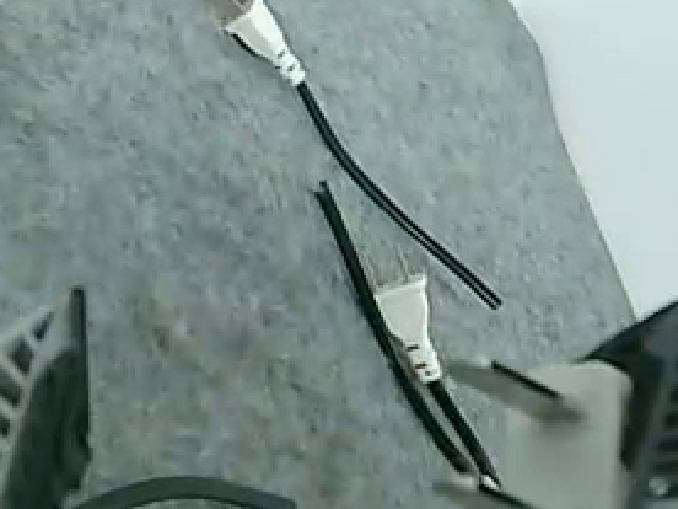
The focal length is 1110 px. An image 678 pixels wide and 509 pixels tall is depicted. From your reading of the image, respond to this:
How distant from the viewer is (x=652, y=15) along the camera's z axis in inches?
28.51

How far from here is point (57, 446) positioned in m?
0.110

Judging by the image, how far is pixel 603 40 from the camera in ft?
2.422

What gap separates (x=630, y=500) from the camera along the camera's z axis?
99 millimetres

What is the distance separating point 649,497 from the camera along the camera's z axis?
9.9 centimetres

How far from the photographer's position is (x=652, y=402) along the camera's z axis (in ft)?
0.368

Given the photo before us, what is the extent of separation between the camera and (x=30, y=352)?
11.3 cm

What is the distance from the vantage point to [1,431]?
0.331 feet
